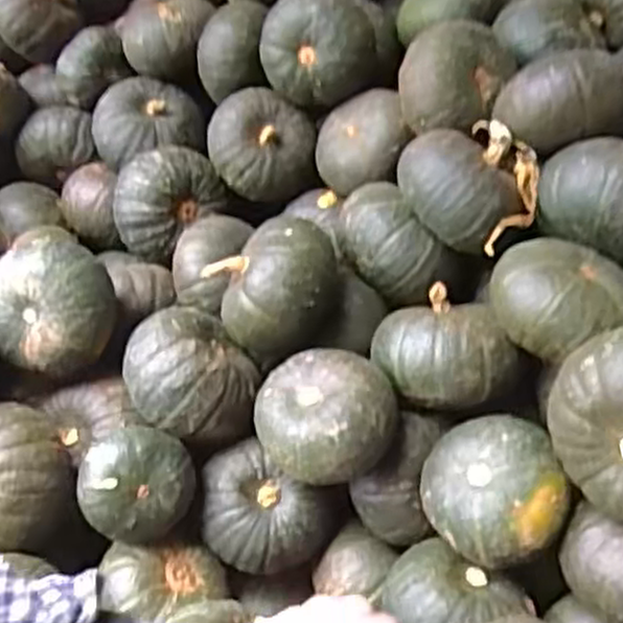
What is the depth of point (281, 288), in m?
0.59
